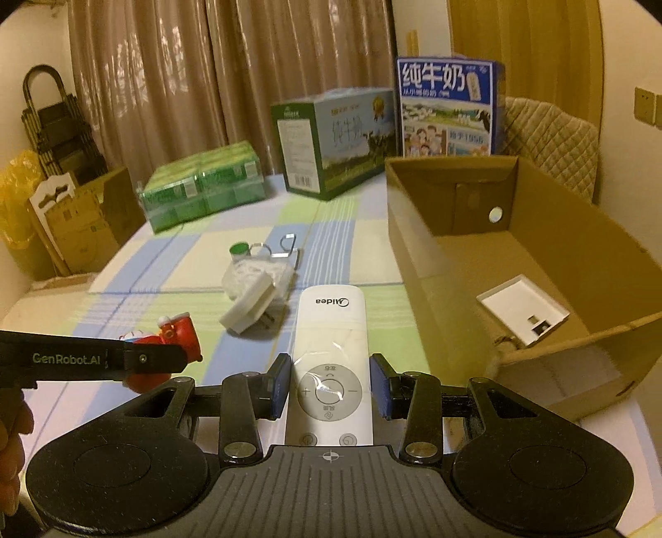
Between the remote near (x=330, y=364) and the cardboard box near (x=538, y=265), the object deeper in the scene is the cardboard box.
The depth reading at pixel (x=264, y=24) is 43 in.
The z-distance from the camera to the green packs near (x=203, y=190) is 23 in.
